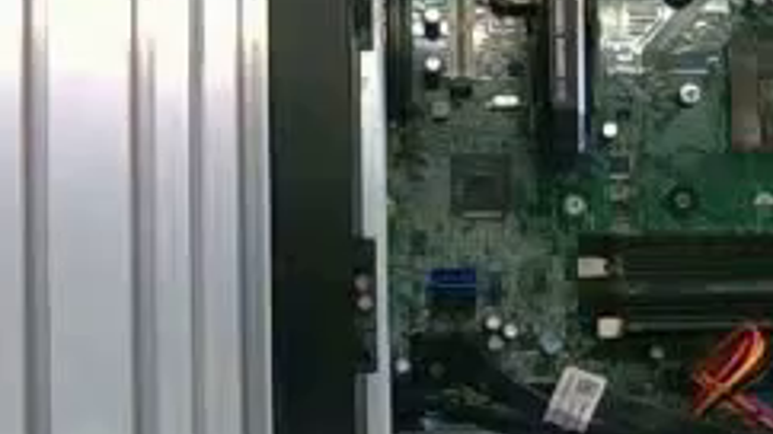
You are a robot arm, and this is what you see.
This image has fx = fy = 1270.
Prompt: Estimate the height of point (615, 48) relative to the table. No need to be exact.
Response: 20 mm

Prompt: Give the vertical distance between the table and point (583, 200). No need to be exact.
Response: 21 mm

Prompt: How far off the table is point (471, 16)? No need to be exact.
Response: 32 mm

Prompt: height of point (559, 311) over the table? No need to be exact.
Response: 21 mm

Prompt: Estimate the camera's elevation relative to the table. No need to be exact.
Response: 469 mm

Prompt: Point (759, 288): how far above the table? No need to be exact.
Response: 28 mm

